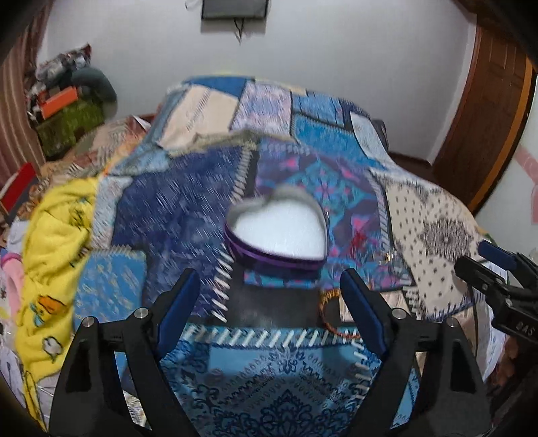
Operator: Which lies at the greater depth: the purple heart-shaped box or the patchwork bedspread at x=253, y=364?
[1] the patchwork bedspread
[2] the purple heart-shaped box
Robot: 2
Operator: Using depth, how far is the purple heart-shaped box at x=266, y=263 from the patchwork bedspread at x=253, y=364?
[1] 54 millimetres
[2] 140 millimetres
[3] 87 millimetres
Robot: 3
Operator: Planning a pinch grasp on the purple heart-shaped box: how wide is it?
[1] 366 millimetres
[2] 185 millimetres
[3] 94 millimetres
Robot: 3
